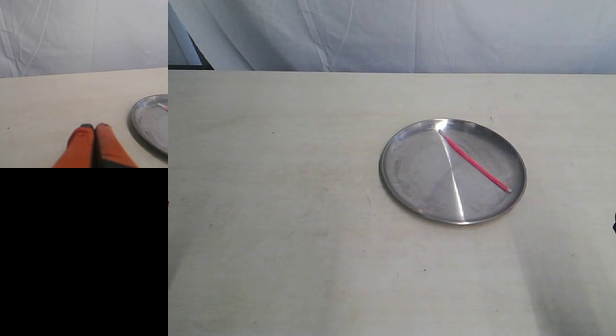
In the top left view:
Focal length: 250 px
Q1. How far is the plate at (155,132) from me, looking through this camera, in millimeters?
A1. 506 millimeters from the camera.

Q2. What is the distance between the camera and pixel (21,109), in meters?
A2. I'd estimate 0.550 meters.

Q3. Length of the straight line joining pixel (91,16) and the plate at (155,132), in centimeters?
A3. It's about 46.2 centimeters.

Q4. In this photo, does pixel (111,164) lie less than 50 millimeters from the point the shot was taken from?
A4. no

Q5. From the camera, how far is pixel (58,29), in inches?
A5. I'd say 31.8 inches.

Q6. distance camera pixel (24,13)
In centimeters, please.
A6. About 75.5 centimeters.

